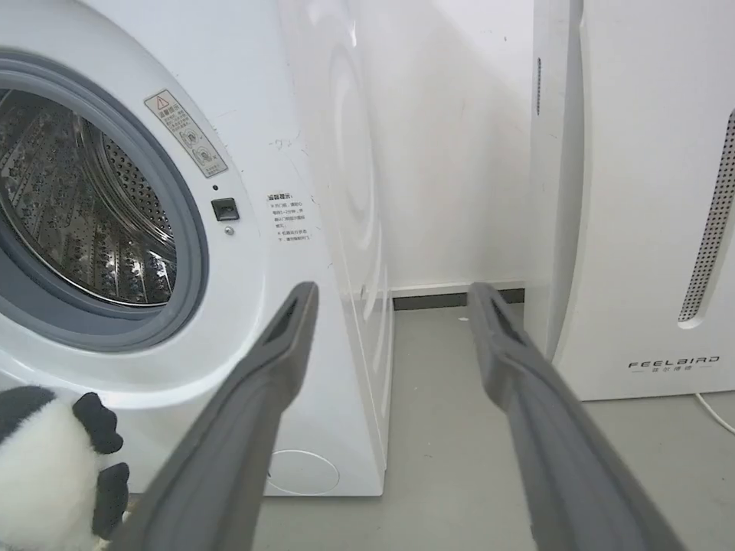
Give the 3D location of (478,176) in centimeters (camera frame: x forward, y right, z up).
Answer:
(82.2, 24.4, 22.0)

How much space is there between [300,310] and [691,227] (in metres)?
0.565

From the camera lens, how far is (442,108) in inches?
30.06

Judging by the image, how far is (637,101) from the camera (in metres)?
0.397

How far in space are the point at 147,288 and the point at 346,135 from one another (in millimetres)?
365

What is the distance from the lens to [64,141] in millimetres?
500

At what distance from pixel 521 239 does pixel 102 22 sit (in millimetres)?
824

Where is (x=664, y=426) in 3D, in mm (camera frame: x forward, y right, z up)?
(599, 499, -255)

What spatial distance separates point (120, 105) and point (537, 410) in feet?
1.351

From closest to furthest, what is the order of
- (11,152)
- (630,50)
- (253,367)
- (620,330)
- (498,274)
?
(253,367), (630,50), (11,152), (620,330), (498,274)

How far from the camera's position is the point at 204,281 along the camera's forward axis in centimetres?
42.7

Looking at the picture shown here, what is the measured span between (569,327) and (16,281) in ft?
2.565

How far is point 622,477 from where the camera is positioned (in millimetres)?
59

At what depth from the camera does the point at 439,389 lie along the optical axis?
766 mm

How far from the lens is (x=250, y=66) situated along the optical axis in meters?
0.292

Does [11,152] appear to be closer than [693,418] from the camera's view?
Yes

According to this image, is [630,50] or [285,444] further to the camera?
[285,444]

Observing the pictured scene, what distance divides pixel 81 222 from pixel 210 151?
353mm

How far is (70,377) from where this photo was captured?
0.530 metres

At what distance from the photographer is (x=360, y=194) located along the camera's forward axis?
59.4cm

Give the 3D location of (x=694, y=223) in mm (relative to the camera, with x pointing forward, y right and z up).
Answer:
(452, 418, 66)

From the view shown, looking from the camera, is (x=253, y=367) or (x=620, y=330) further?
(x=620, y=330)

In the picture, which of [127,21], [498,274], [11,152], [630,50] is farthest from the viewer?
[498,274]
